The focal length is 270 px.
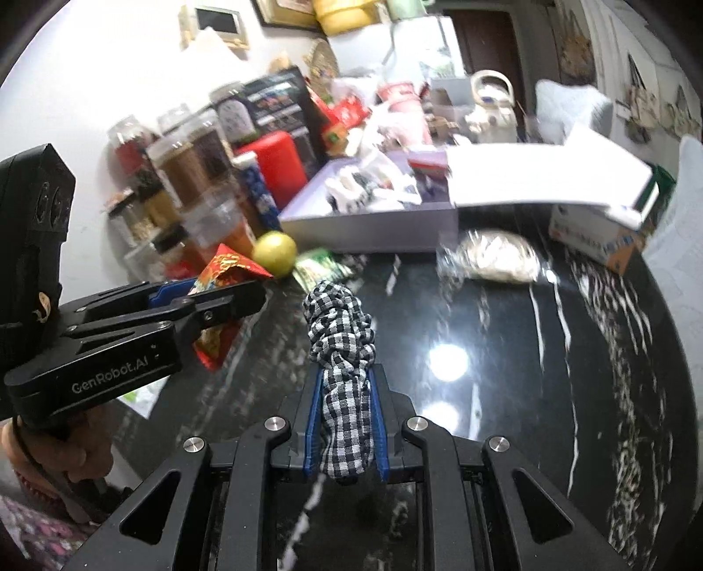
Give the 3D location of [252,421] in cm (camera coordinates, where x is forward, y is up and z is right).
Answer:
(20.8, -10.5, -8.1)

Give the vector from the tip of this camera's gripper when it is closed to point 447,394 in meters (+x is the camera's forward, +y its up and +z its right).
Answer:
(0.055, -0.034, 0.075)

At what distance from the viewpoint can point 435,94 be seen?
0.492 m

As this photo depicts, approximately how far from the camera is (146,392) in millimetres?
256

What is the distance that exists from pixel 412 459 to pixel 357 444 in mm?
34

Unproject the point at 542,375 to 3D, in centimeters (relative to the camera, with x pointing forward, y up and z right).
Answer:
(16.6, -6.0, 15.5)

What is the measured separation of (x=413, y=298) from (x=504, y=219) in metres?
0.191

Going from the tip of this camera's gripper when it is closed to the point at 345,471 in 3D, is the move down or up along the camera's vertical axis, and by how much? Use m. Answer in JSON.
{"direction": "down", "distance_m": 0.028}

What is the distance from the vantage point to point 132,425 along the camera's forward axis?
8.83 inches

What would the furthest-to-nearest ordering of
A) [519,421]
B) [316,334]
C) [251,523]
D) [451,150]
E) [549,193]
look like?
[451,150], [549,193], [519,421], [316,334], [251,523]

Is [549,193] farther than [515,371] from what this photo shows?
Yes

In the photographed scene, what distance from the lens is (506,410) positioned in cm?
16.0

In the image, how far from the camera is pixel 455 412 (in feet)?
0.566

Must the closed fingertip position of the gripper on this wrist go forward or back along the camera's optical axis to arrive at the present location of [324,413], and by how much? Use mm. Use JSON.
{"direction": "back", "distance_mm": 30}

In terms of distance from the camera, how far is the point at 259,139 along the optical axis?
0.363m

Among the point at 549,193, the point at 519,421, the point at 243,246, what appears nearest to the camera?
the point at 519,421

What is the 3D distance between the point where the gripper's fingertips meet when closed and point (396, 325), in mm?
123

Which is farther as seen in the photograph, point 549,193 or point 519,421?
point 549,193

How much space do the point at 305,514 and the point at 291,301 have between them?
0.726 feet

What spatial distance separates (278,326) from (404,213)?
18.2 cm

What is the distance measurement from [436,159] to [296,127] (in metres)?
0.261

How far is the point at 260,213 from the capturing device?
1.250 feet

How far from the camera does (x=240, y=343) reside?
0.915ft

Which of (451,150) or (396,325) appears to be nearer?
(396,325)

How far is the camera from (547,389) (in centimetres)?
15.7

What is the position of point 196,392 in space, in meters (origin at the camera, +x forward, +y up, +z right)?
(0.243, -0.099, -0.158)

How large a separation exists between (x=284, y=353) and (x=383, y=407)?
0.604ft
